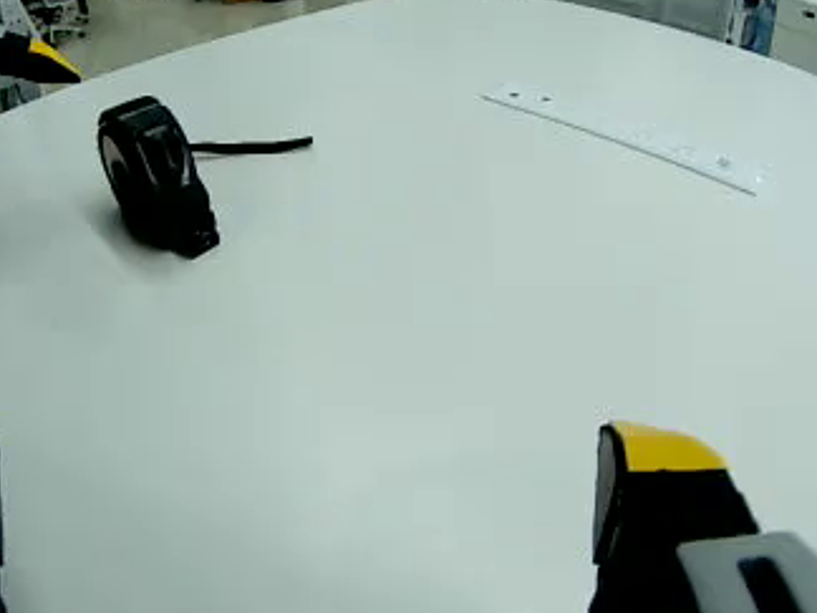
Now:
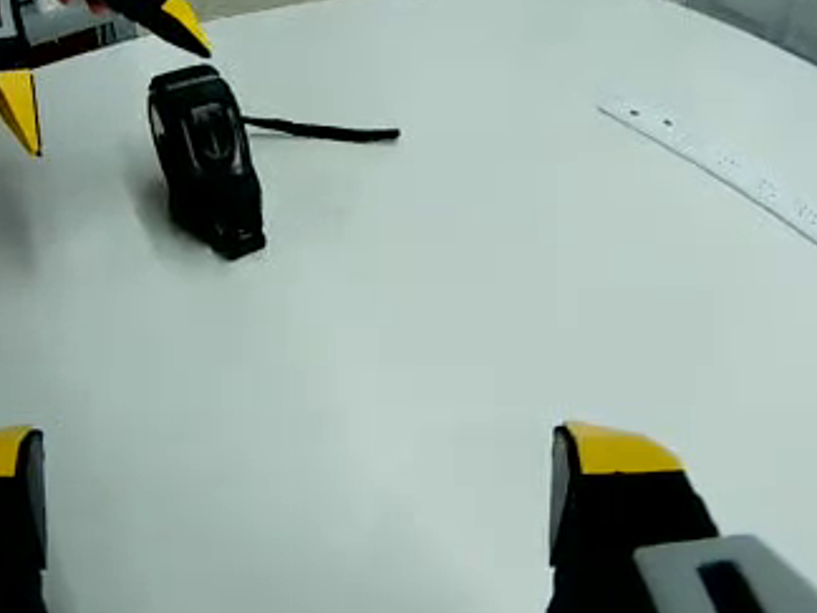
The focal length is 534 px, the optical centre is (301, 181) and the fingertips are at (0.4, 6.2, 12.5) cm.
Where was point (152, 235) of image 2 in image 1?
[114, 250]
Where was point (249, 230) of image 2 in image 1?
[206, 229]
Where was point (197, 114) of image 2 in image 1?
[151, 136]
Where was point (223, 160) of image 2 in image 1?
[175, 171]
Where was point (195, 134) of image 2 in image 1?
[150, 153]
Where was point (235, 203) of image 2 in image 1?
[189, 208]
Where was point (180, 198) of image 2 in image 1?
[134, 215]
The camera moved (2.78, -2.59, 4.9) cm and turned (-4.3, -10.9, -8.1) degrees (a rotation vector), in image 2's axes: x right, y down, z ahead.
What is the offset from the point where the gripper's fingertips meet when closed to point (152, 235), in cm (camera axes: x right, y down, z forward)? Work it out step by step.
In image 1: (114, 250)
Lens distortion: too large to triangulate
Depth by eye ≈ 31.0 cm
Right of the camera ≈ -8.9 cm
Down from the camera ≈ 3.3 cm
Offset = (right, down, depth) - fingertips = (-8.9, 3.3, 31.0) - (0.4, 6.2, 12.5) = (-9.3, -2.9, 18.5) cm
Is that point where the fingertips would close? no
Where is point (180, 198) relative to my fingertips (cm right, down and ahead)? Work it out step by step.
In image 1: (134, 215)
Lens distortion: small
Corrected for the turn = (134, 215) rotated by (4.3, 10.9, 8.1) degrees = (240, 158)
Shift in x = 240 - 180 = 60 px
Pixels from centre = 240 - 301 = -61 px
Depth = (focal length * move right - pixels from centre * move ahead) / shift = (534 * 2.78 - (-61) * 4.9) / 60 = (1484.52 - (-298.9)) / 60 = 1783.42 / 60 = 29.7 cm
Right of the camera ≈ -6.9 cm
Down from the camera ≈ 0.9 cm
Offset = (right, down, depth) - fingertips = (-6.9, 0.9, 29.7) - (0.4, 6.2, 12.5) = (-7.3, -5.3, 17.2) cm
Is that point where the fingertips would close? no
